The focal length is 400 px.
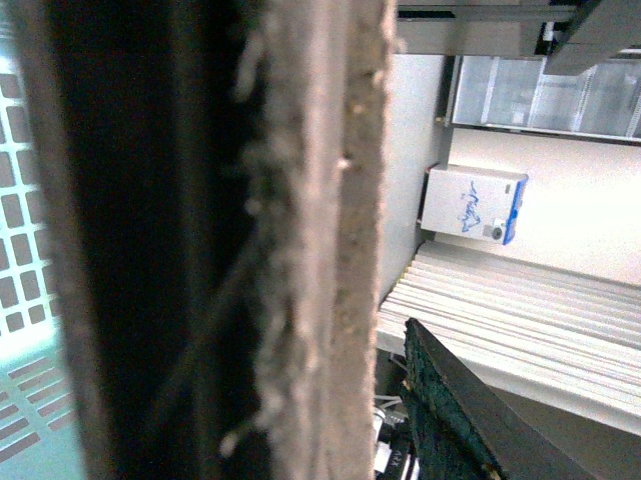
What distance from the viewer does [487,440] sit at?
0.064 metres

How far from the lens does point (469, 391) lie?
74 mm

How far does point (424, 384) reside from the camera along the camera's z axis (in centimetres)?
8.5

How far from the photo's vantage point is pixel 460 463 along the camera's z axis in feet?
0.232

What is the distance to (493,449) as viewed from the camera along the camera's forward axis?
0.205ft

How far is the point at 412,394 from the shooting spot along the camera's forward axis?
0.298ft

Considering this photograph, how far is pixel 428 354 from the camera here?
84 mm

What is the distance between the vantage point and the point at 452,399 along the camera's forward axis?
2.92 inches
